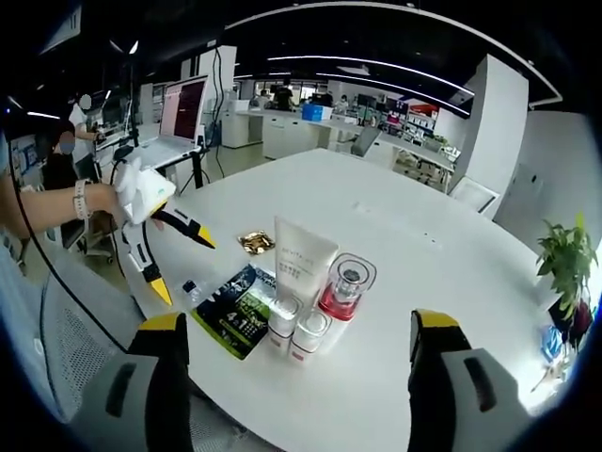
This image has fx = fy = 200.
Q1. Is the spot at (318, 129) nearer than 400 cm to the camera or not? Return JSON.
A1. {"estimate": true}

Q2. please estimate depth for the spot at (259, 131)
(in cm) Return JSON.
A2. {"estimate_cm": 355.8}

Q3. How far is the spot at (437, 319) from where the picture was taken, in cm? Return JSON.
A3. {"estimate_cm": 7.7}

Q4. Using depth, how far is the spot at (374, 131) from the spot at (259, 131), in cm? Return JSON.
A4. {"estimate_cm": 251.5}

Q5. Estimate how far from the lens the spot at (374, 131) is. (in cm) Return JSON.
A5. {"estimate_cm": 181.0}

